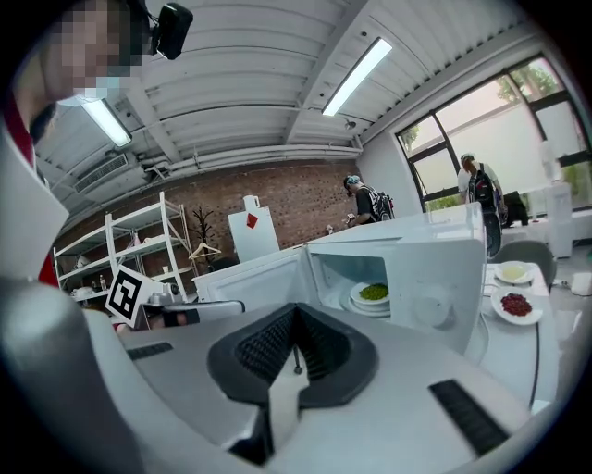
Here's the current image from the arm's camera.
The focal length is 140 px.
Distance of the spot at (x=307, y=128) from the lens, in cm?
~194.7cm
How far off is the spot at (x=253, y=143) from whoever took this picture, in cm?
~199.6cm
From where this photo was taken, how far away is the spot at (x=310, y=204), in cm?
~232.5cm
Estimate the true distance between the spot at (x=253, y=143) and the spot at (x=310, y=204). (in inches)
~54.9in
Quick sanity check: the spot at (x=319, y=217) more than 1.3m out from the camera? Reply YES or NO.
YES
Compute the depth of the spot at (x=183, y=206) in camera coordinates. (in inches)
~67.2in
